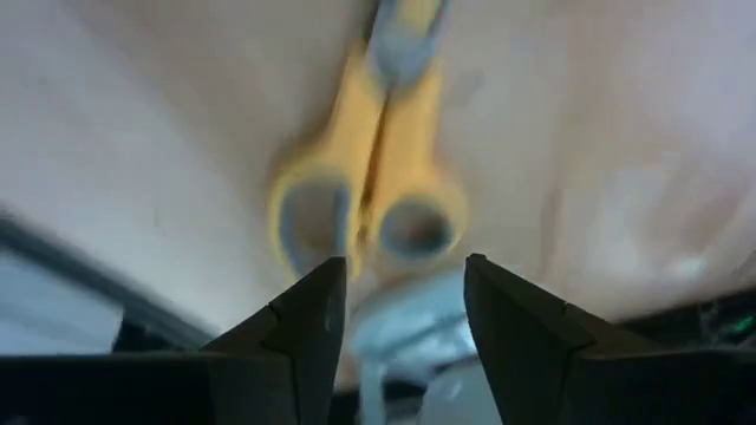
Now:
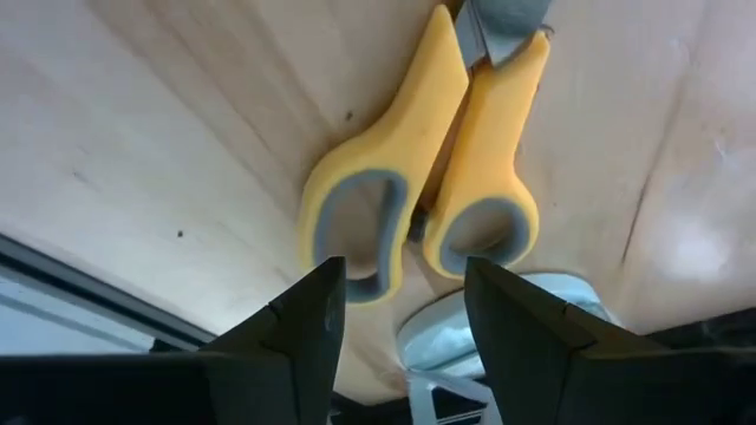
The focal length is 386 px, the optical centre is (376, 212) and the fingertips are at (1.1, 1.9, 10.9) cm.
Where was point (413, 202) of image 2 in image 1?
[357, 202]
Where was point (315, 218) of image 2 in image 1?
[279, 216]
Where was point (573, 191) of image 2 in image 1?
[493, 195]
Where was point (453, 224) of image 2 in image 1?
[390, 221]
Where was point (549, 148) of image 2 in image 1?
[464, 154]
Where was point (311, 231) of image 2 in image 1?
[276, 226]
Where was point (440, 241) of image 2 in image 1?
[381, 235]
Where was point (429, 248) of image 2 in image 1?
[371, 238]
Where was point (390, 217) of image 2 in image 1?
[341, 216]
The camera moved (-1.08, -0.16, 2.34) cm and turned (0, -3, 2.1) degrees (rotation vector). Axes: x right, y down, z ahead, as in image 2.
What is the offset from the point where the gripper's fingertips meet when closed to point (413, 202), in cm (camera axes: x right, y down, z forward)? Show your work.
Match in image 1: (357, 202)
Lens distortion: small
Without the rotation = (357, 202) rotated by (0, 3, -2.1) degrees = (377, 202)
Disparity in x = 377 - 413 = -36 px
Pixels from centre = 377 - 376 = 1 px
Depth = (focal length * move right - pixels from centre * move ahead) / disparity = (386 * (-1.08) - 1 * 2.34) / (-36) = (-416.88 - 2.34) / (-36) = -419.22 / (-36) = 11.6 cm
Right of the camera = (x - centre x) * depth / focal length = (413 - 376) * 11.6 / 386 = 1.1 cm
Down from the camera = (y - centre y) * depth / focal length = (202 - 212) * 11.6 / 386 = -0.3 cm
From the fingertips = (right, down, depth) - fingertips = (1.1, -0.3, 11.6) - (1.1, 1.9, 10.9) = (0.0, -2.2, 0.7) cm
Between the fingers? maybe
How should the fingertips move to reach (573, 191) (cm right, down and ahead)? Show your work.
Match in image 1: (493, 195)
Lens distortion: small
Without the rotation = (493, 195) rotated by (0, 3, -2.1) degrees = (515, 190)
Disparity in x = 515 - 573 = -58 px
Pixels from centre = 515 - 376 = 139 px
Depth = (focal length * move right - pixels from centre * move ahead) / disparity = (386 * (-1.08) - 139 * 2.34) / (-58) = (-416.88 - 325.26) / (-58) = -742.14 / (-58) = 12.8 cm
Right of the camera = (x - centre x) * depth / focal length = (573 - 376) * 12.8 / 386 = 6.5 cm
Down from the camera = (y - centre y) * depth / focal length = (191 - 212) * 12.8 / 386 = -0.7 cm
From the fingertips = (right, down, depth) - fingertips = (6.5, -0.7, 12.8) - (1.1, 1.9, 10.9) = (5.4, -2.6, 1.9) cm
Between the fingers? no
